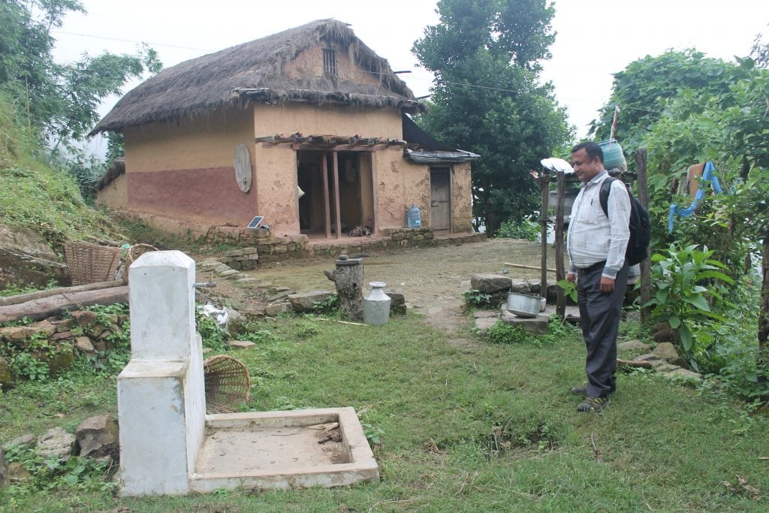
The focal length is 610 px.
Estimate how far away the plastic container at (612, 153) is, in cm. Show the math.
Edge pixels: (612, 139), (620, 171)
Actual size ≈ 32.7 cm
Size in the image = √((620 - 612)² + (171 - 139)²) = 33 px
Depth = focal length × actual size / size in the image = 610 × 32.7 / 33 = 604.5 cm
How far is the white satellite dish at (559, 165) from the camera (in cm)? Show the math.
Edge pixels: (540, 163), (573, 168)
Actual size ≈ 34.8 cm
Size in the image = √((573 - 540)² + (168 - 163)²) = 33 px
Depth = focal length × actual size / size in the image = 610 × 34.8 / 33 = 643.3 cm
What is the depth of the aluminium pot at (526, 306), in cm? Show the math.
Edge pixels: (506, 305), (541, 305)
Actual size ≈ 35.8 cm
Size in the image = 541 - 506 = 35 px
Depth = focal length × actual size / size in the image = 610 × 35.8 / 35 = 623.9 cm
